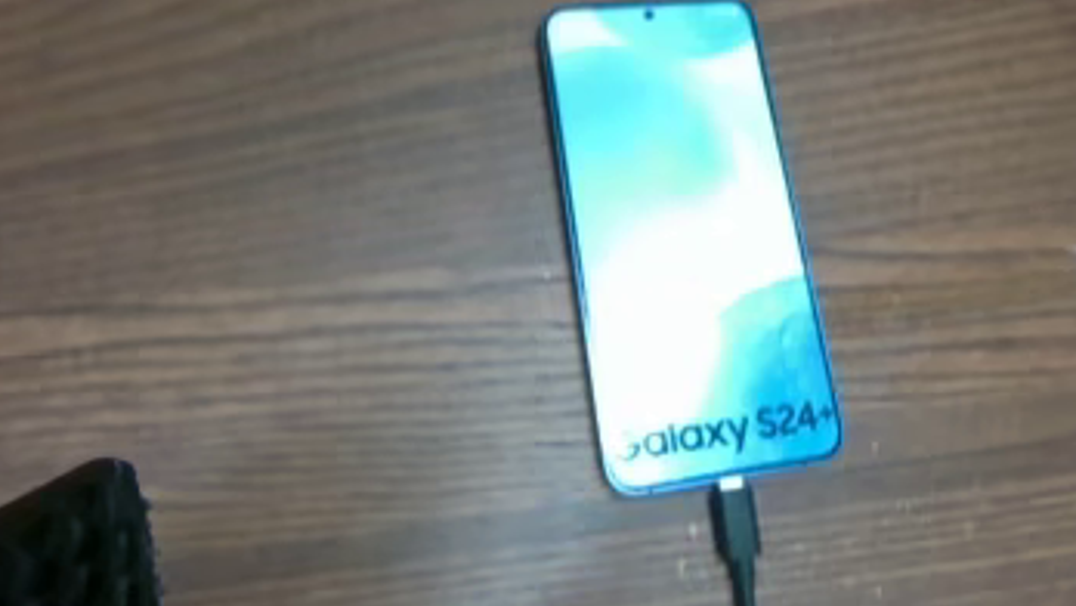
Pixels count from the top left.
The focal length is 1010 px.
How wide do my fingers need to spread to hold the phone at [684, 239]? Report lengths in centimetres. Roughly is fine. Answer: About 7 cm, judging by the image.
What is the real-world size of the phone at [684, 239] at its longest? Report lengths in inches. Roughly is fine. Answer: It measures roughly 6 in.
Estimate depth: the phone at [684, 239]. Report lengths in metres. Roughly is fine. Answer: Somewhere near 0.32 m.
